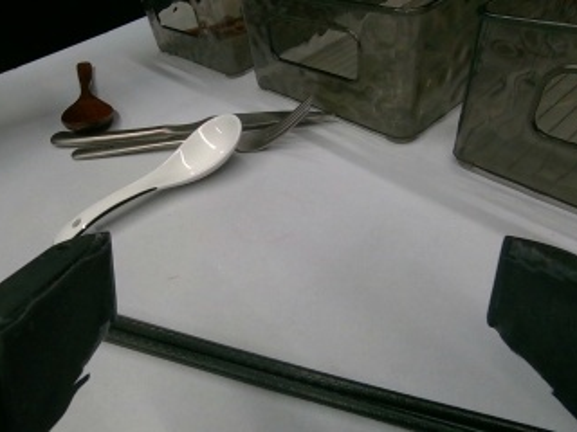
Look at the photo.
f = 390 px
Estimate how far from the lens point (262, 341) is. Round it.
16cm

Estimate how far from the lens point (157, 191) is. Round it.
25cm

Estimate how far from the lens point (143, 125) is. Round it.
31cm

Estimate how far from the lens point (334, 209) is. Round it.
21cm

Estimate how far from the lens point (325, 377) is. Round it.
15cm

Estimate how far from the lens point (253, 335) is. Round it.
16cm

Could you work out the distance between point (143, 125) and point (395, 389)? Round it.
27cm

